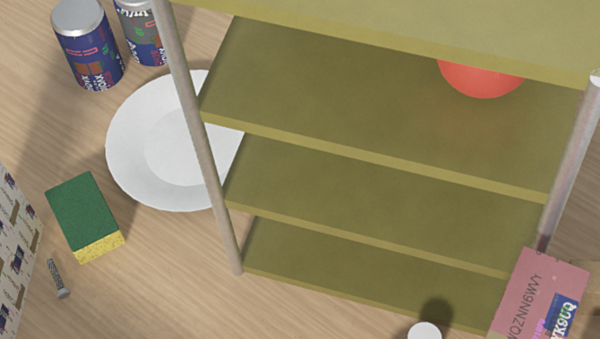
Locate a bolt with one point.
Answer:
(58, 281)

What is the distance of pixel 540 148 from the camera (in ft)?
2.422

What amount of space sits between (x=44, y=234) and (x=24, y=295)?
8.1 cm

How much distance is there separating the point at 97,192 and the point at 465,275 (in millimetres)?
437

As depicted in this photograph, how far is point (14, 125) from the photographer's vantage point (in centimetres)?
118.7

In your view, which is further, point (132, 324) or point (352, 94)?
point (132, 324)

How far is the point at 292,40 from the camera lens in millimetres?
811

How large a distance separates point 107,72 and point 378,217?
46.5cm

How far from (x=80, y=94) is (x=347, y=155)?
1.828 feet

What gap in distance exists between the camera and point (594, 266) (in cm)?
96.7

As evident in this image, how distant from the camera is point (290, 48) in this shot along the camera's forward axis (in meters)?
0.807

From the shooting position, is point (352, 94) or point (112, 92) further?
point (112, 92)

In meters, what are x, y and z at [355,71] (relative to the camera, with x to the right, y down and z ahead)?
(0.048, -0.085, 0.790)

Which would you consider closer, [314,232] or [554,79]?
[554,79]

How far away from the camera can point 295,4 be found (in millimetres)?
629

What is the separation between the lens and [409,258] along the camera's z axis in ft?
3.403

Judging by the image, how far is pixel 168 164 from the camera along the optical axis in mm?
1138

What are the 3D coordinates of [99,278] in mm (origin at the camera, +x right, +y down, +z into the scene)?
(-232, 127, 1068)
